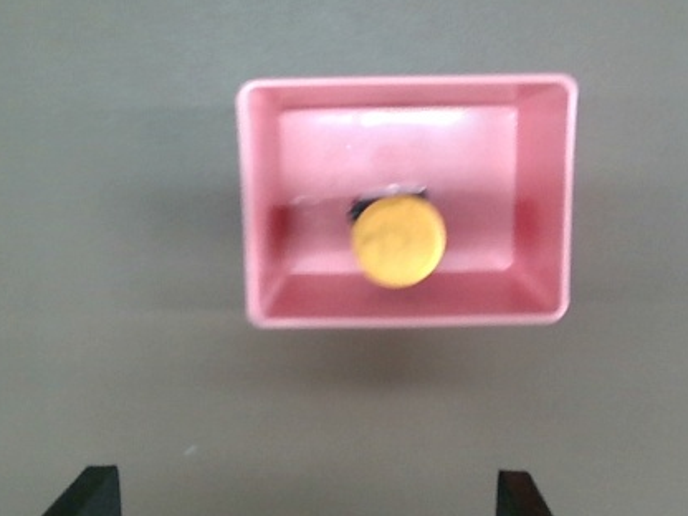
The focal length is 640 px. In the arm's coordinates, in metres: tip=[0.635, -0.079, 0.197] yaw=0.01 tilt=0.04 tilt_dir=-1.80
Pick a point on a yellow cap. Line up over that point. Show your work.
Yellow cap: pixel (397, 240)
Spot straight below the gripper: (336, 306)
Offset right in the image ≈ 0.028 m
Offset up in the image ≈ 0.048 m
Image right, in the arm's axes = (cos(yaw), sin(yaw)) = (cos(0.01), sin(0.01)) = (1.000, 0.010)
Image up, in the arm's axes = (-sin(yaw), cos(yaw)) = (-0.010, 1.000)
Move = offset right × image right + offset up × image up = 0.028 × (1.000, 0.010) + 0.048 × (-0.010, 1.000) = (0.028, 0.048) m
Target = tip + move = (0.635, -0.079) + (0.028, 0.048) = (0.663, -0.031) m
Distance to move = √(0.028² + 0.048²) = 0.056 m
Lined up to begin with (within 0.02 m)? 0.056 ≥ 0.02, so no
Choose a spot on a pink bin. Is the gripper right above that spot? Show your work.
Pink bin: pixel (262, 202)
Spot straight below the gripper: (336, 306)
Offset right in the image ≈ -0.033 m
Offset up in the image ≈ 0.062 m
Image right, in the arm's axes = (cos(yaw), sin(yaw)) = (cos(0.01), sin(0.01)) = (1.000, 0.010)
Image up, in the arm's axes = (-sin(yaw), cos(yaw)) = (-0.010, 1.000)
Move = offset right × image right + offset up × image up = -0.033 × (1.000, 0.010) + 0.062 × (-0.010, 1.000) = (-0.034, 0.062) m
Target = tip + move = (0.635, -0.079) + (-0.034, 0.062) = (0.601, -0.017) m
Distance to move = √((-0.034)² + 0.062²) = 0.071 m
Lined up (within 0.02 m)? 0.071 ≥ 0.02, so no
